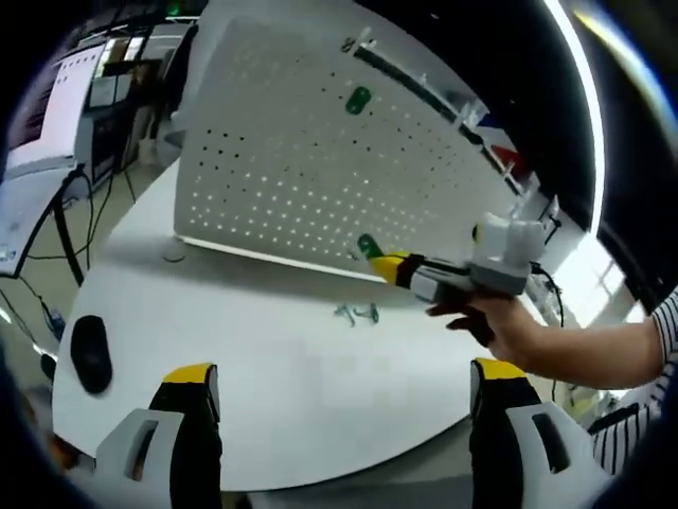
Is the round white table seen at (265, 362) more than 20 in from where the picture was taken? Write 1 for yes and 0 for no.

0

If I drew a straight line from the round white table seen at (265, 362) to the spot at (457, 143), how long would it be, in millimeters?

472

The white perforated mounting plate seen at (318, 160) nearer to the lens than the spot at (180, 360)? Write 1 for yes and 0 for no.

0

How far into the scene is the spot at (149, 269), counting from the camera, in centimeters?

26.3

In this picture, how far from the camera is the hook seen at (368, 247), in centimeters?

28.0

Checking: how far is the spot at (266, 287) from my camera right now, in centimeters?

36.8

